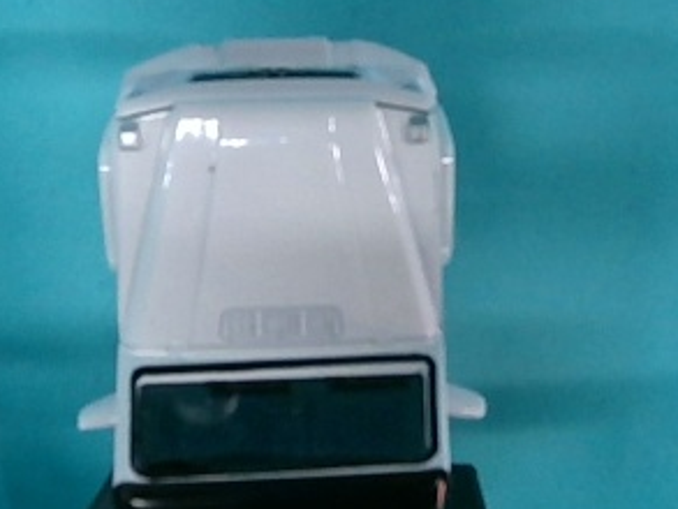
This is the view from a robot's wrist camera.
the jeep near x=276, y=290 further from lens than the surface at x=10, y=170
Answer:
No.
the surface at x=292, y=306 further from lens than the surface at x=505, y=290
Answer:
No.
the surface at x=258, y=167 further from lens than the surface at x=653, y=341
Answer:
No.
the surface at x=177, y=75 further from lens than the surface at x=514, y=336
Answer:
No.
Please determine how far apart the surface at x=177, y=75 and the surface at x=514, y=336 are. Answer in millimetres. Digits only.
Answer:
114
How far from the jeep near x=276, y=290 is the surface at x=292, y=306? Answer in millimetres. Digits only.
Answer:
3
